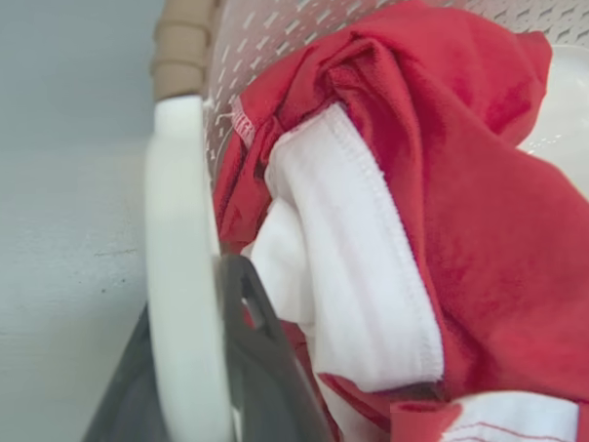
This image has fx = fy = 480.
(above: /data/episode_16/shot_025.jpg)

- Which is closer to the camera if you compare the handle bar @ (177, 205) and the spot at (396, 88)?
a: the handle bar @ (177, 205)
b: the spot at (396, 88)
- a
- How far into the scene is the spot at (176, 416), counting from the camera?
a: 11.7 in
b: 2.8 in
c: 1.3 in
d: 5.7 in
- b
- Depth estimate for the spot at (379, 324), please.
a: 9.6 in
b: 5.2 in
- b
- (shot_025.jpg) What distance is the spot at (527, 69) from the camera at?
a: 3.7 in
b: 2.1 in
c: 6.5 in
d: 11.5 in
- c
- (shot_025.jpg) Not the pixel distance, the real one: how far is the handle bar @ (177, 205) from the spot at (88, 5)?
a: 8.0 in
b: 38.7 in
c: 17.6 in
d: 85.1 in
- a
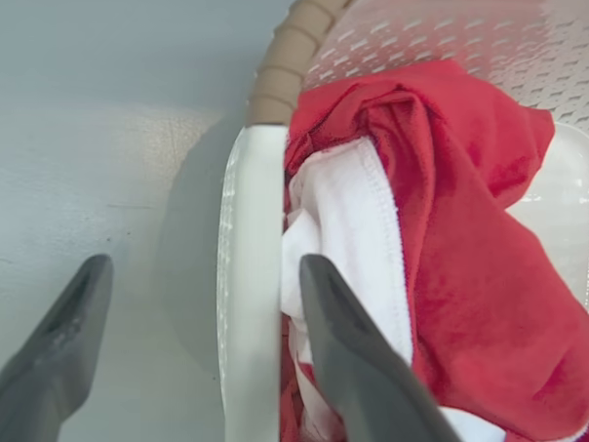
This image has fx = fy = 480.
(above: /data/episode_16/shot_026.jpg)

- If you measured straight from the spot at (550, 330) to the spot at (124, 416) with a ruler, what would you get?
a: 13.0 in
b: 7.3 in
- b
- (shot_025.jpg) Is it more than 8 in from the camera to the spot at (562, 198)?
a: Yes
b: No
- b
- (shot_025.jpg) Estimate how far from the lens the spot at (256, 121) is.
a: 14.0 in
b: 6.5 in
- b
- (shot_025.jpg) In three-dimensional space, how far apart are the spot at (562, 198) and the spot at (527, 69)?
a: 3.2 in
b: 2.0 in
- b
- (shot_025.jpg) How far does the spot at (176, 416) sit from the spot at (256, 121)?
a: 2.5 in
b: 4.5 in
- b
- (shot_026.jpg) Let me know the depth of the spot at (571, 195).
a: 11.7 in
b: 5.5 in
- a
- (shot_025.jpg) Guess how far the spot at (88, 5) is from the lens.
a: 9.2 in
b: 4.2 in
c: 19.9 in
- a
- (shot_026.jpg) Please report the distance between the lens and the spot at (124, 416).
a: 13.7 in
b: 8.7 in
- b
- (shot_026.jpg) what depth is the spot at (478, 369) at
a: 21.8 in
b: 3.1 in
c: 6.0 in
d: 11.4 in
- c
